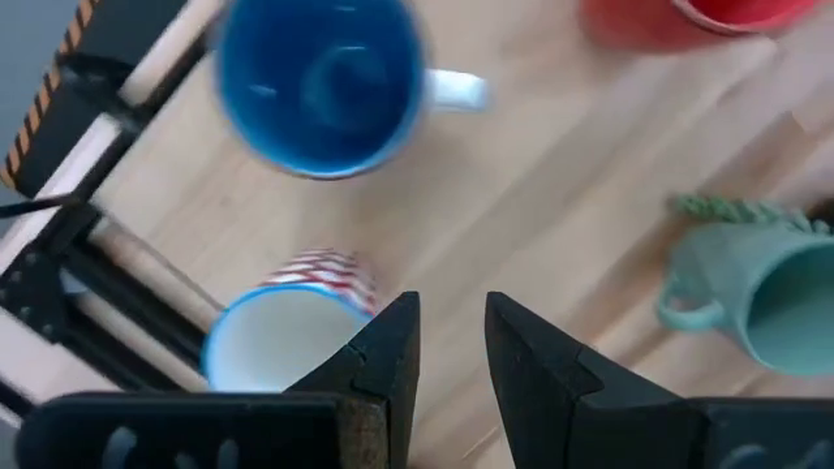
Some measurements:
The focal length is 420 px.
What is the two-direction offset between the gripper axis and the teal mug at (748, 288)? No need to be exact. right 18 centimeters / down 6 centimeters
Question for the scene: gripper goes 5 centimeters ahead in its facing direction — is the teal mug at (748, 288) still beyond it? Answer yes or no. yes
